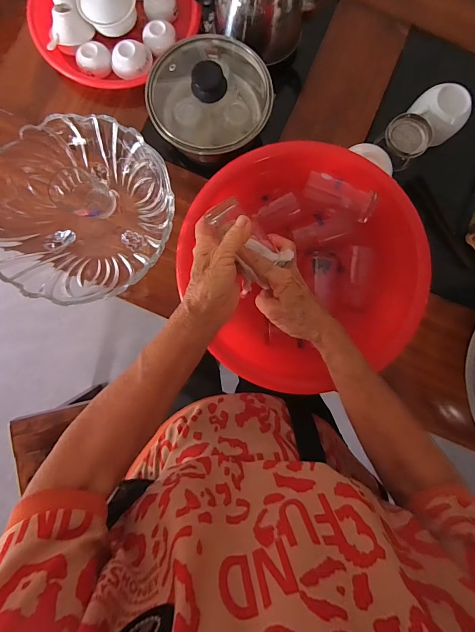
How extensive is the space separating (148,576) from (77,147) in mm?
464

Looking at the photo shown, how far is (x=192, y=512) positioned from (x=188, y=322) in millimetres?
148

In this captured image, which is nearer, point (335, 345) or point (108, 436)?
point (108, 436)

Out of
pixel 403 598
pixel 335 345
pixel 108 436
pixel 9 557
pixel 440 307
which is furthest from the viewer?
pixel 440 307

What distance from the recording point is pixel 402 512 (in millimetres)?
320

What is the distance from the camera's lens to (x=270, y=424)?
412 mm

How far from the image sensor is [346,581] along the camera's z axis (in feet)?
0.784

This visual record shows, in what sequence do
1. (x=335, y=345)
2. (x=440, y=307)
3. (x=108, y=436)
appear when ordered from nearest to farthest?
(x=108, y=436) → (x=335, y=345) → (x=440, y=307)

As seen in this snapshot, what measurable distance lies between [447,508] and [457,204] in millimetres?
417

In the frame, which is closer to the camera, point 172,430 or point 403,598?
point 403,598

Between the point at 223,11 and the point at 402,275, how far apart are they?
17.07 inches

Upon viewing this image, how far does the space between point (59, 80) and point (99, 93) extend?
2.85 inches

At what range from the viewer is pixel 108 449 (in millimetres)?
310

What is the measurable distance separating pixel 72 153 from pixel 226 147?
21.0 centimetres

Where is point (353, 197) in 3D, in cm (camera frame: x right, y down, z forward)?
(15.0, -15.6, 41.8)

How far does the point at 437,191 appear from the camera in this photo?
496 mm

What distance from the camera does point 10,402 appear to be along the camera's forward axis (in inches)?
51.02

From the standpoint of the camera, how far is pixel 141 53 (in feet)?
1.489

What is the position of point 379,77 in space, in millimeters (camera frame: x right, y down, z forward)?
(226, -382, 483)

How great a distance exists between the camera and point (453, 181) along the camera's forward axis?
1.624 ft

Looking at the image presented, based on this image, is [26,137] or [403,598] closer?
[403,598]

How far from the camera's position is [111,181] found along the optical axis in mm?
466

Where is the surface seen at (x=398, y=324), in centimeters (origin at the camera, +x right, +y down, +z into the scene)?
(20.0, 0.6, 42.5)
